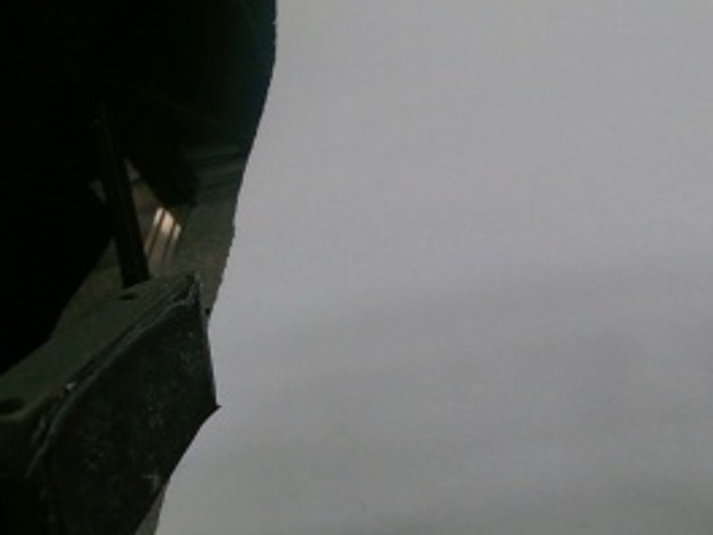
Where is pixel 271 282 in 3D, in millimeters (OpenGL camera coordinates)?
(-24, -4, -178)

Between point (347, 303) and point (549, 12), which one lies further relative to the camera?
point (549, 12)

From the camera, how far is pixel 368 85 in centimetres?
24.4

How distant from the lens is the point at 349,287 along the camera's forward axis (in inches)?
6.63

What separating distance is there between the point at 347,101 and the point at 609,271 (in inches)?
5.28

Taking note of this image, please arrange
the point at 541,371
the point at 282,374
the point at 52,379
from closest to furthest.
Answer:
the point at 52,379 < the point at 541,371 < the point at 282,374

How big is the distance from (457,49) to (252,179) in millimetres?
104

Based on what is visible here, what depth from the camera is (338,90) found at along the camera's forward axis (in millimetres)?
247

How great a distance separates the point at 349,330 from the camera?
0.16 meters

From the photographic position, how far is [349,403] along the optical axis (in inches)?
5.61

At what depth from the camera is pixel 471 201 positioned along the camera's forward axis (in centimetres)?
18.0

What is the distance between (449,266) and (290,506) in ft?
0.24

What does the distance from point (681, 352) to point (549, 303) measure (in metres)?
0.03

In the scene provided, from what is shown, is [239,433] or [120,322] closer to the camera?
[120,322]

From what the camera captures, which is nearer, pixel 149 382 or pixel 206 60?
pixel 149 382

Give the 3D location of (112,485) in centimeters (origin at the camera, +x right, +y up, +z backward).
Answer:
(-2.9, -2.6, -7.4)

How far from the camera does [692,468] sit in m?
0.11

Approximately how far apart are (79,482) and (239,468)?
0.08 m

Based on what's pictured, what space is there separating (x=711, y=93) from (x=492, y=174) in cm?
8.0

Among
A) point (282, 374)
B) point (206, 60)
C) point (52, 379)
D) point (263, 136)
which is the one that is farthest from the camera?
point (206, 60)

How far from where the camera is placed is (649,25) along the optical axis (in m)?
0.22

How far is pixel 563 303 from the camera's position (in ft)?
0.47

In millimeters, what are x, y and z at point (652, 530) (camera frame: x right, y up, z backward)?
(56, -50, -103)
